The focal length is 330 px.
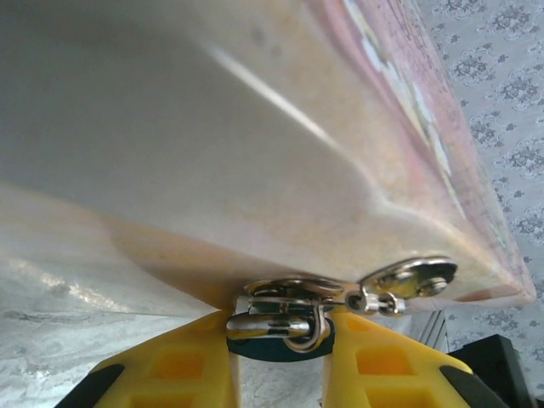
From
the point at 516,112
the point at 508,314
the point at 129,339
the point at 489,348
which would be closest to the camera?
the point at 129,339

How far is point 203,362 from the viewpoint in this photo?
2.55 inches

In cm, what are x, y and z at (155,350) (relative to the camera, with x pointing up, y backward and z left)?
(-3.0, -6.9, 2.5)

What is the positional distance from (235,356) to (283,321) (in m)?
0.017

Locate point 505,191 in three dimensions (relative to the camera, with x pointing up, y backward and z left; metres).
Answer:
(0.023, -0.580, -0.403)

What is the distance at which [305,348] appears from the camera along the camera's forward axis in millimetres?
77

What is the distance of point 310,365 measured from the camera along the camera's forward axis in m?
0.251

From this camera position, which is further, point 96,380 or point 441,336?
point 441,336

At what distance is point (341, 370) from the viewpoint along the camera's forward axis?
6.4 cm

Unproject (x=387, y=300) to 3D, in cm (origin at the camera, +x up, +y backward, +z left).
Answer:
(-2.2, -7.6, -2.5)

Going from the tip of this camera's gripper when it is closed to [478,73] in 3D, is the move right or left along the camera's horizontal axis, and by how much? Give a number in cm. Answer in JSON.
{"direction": "right", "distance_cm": 35.3}

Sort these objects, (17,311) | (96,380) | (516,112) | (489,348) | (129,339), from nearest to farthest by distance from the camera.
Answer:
(96,380) → (17,311) → (129,339) → (489,348) → (516,112)

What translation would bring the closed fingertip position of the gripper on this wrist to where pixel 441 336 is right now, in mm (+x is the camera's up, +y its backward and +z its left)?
(-215, -536, -313)

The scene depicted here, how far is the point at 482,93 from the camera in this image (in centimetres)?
57.9

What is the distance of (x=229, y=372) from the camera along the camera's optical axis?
6.9 cm

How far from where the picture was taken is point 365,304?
0.075 metres

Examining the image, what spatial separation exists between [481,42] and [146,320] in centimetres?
67.7

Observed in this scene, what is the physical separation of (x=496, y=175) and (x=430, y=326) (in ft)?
0.951

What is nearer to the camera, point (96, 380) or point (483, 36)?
point (96, 380)

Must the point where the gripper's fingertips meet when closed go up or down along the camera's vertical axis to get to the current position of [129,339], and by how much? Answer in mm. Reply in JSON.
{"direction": "down", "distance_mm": 22}

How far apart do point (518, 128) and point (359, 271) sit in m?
0.639

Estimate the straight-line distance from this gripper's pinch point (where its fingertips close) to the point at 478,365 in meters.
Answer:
0.143

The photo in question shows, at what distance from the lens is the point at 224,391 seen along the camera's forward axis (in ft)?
0.220

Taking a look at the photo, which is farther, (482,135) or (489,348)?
(482,135)

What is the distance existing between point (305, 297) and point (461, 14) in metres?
0.693

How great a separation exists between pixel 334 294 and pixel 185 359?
0.036m

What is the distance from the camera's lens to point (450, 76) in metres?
0.602
